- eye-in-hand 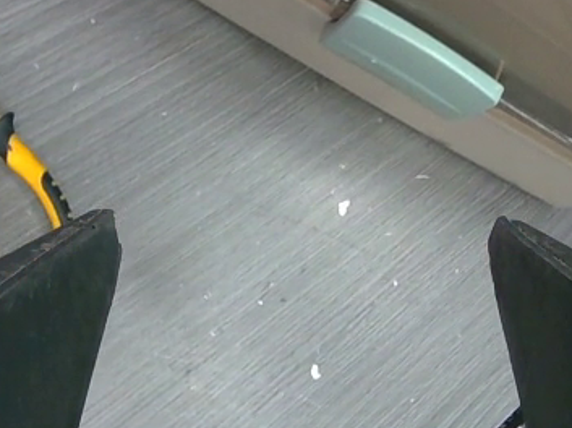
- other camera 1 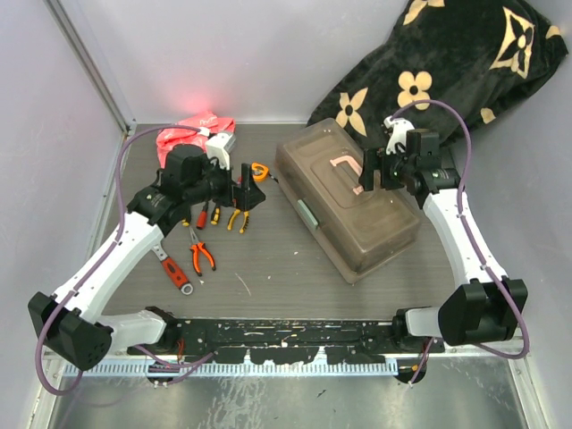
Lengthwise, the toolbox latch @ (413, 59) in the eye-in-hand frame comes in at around 9.0 centimeters.
